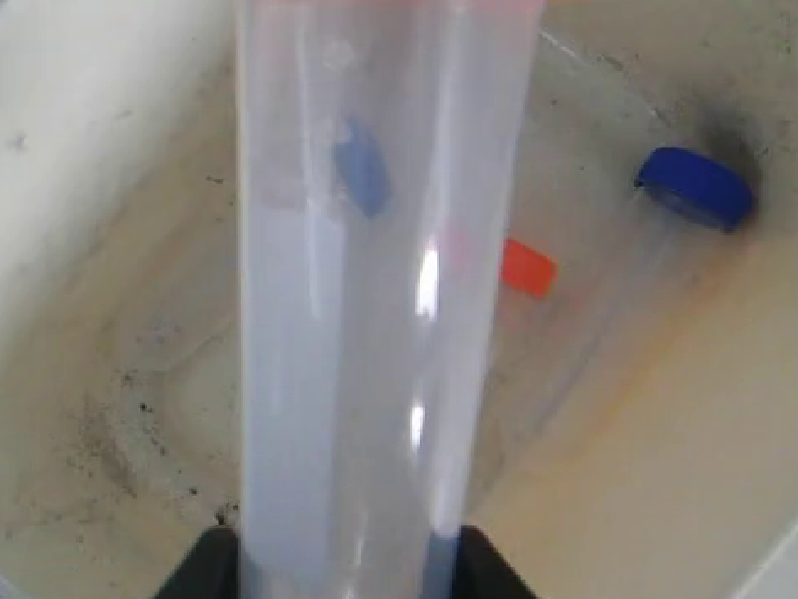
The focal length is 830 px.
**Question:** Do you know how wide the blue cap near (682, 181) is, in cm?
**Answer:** 2 cm

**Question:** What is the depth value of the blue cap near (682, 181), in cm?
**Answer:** 27 cm

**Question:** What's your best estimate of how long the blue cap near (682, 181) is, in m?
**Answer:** 0.04 m

